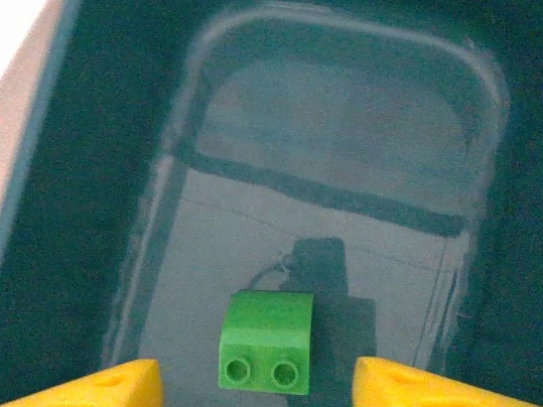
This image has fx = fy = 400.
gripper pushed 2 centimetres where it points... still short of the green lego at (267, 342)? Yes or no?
Yes.
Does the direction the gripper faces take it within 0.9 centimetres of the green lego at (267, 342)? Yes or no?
No.
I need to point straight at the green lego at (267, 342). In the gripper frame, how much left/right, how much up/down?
Right: 0.4 centimetres / down: 2.1 centimetres.
